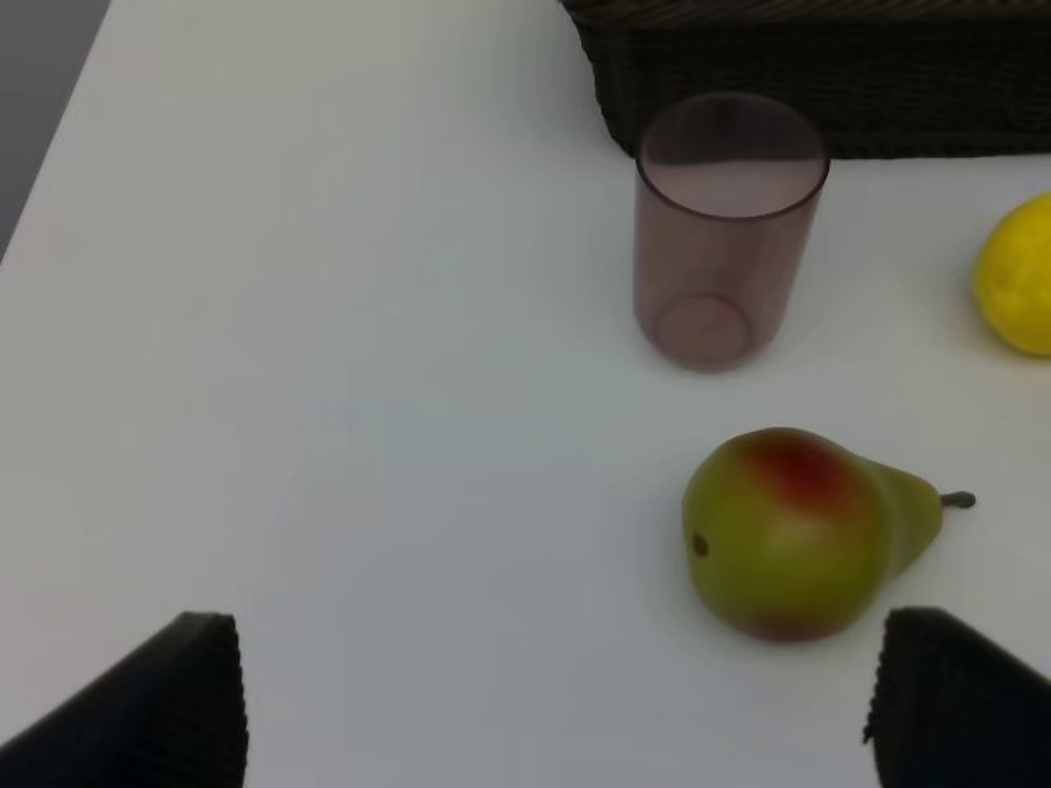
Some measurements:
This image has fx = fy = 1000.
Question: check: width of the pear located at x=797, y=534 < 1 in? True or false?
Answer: False

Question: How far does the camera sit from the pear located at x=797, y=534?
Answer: Approx. 276 mm

